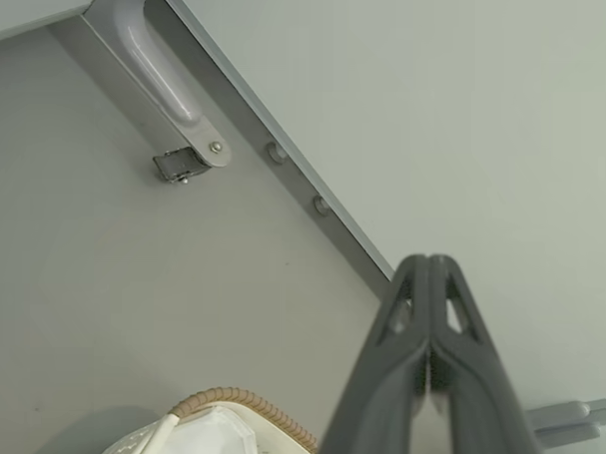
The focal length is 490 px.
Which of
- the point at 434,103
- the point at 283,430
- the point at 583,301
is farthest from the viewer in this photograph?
the point at 583,301

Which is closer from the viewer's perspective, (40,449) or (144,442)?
(144,442)

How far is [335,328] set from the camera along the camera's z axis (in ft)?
2.47

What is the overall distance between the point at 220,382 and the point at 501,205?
0.43 metres

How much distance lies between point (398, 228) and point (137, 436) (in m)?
0.47

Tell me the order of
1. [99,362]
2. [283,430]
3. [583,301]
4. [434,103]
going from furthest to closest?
[583,301], [434,103], [99,362], [283,430]

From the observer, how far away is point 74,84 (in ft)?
2.00

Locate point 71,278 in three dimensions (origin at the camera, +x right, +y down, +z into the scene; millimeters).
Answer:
(-223, 51, 532)

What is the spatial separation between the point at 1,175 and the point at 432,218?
503 mm

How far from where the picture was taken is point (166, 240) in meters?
0.62

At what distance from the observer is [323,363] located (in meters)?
0.71

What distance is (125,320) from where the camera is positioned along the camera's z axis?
54.9 cm

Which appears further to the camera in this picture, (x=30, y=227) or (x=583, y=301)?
(x=583, y=301)

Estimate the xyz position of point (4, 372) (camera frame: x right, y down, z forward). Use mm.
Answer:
(-250, 125, 465)

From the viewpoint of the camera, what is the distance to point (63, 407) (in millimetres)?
482

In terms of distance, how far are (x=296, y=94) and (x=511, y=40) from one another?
0.941ft

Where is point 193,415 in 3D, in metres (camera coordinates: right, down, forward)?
(-0.086, 0.152, 0.412)

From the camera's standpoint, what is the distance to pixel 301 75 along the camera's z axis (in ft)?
2.13

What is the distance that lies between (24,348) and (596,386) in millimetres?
825

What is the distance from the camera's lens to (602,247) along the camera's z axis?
611mm

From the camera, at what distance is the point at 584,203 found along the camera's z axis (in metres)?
0.59

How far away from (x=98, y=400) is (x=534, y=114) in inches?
22.21

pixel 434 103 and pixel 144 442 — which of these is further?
pixel 434 103
